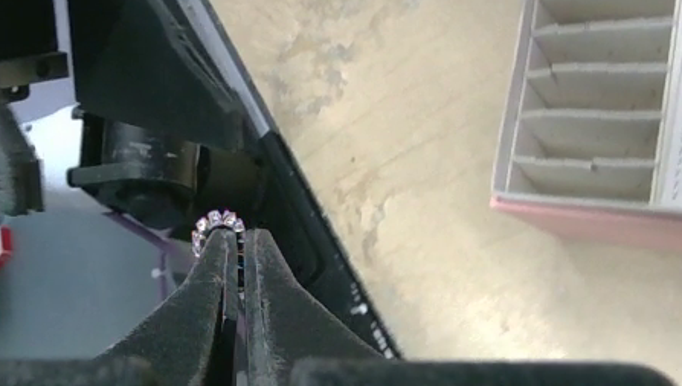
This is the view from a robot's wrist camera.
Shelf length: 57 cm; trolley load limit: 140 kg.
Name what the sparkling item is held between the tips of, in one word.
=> Gripper
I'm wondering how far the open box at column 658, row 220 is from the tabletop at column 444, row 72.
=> About 0.202 meters apart.
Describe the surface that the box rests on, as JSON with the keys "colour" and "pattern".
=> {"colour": "beige", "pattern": "mottled, with greyish patches"}
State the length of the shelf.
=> 57 cm
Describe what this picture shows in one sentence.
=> A dark two-fingered gripper holds a small sparkling ring-like item above a pale, mottled surface, with black equipment on the left and a divided box at the upper right.
